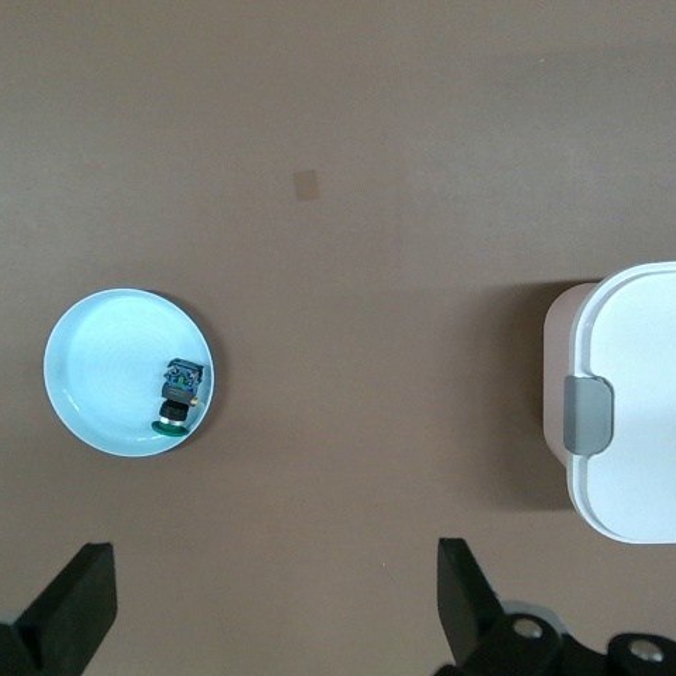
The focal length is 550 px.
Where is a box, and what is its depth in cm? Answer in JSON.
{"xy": [671, 407], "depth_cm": 43.7}
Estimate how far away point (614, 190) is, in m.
0.557
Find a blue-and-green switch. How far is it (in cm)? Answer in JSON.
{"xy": [179, 395], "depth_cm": 57.4}
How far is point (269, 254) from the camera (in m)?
0.579
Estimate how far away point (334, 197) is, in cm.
56.7
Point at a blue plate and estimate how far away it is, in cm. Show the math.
Pixel: (99, 373)
Edge pixels: (44, 373), (214, 373)
Size in the image = 214 − 44 = 170 px
True size ≈ 18.7 cm
Depth = focal length × true size ÷ size in the image = 550 × 18.7 ÷ 170 = 60.5 cm
